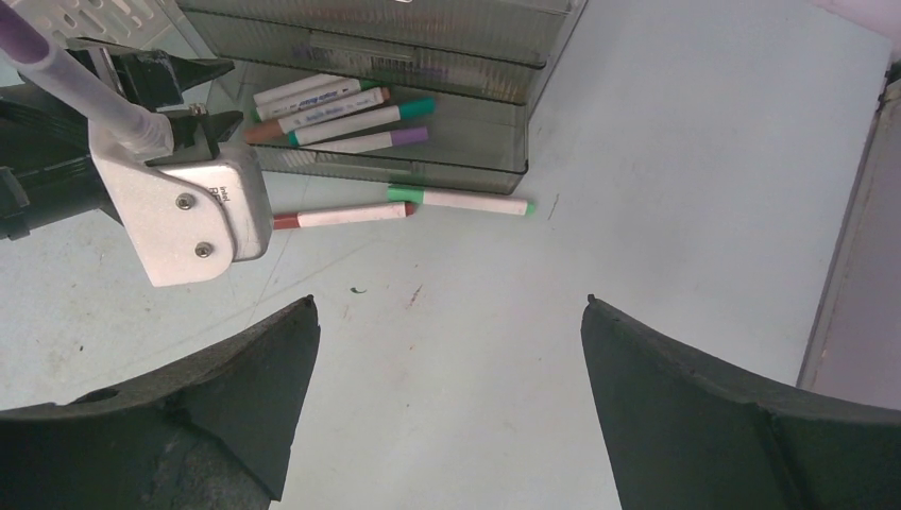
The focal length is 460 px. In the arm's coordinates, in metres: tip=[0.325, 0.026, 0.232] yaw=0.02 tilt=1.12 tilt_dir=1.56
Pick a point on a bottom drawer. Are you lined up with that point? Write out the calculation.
Bottom drawer: at (477, 142)
Going straight down, the gripper lands at: (433, 338)
Error right in the picture ≈ 0.036 m
Error up in the picture ≈ 0.166 m
Picture right, in the arm's axes = (cos(yaw), sin(yaw)) = (cos(0.02), sin(0.02)) = (1.000, 0.020)
Picture up, in the arm's axes = (-sin(yaw), cos(yaw)) = (-0.020, 1.000)
Move = error right × picture right + error up × picture up = 0.036 × (1.000, 0.020) + 0.166 × (-0.020, 1.000) = (0.033, 0.167) m
Target = tip + move = (0.325, 0.026) + (0.033, 0.167) = (0.358, 0.193) m
Distance to move = √(0.033² + 0.167²) = 0.170 m
Lined up (within 0.02 m)? 0.170 ≥ 0.02, so no
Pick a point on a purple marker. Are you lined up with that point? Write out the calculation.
Purple marker: at (402, 137)
Going straight down, the gripper lands at: (433, 338)
Error right in the picture ≈ -0.028 m
Error up in the picture ≈ 0.163 m
Picture right, in the arm's axes = (cos(yaw), sin(yaw)) = (cos(0.02), sin(0.02)) = (1.000, 0.020)
Picture up, in the arm's axes = (-sin(yaw), cos(yaw)) = (-0.020, 1.000)
Move = error right × picture right + error up × picture up = -0.028 × (1.000, 0.020) + 0.163 × (-0.020, 1.000) = (-0.031, 0.162) m
Target = tip + move = (0.325, 0.026) + (-0.031, 0.162) = (0.294, 0.188) m
Distance to move = √((-0.031)² + 0.162²) = 0.165 m
Lined up (within 0.02 m)? 0.165 ≥ 0.02, so no
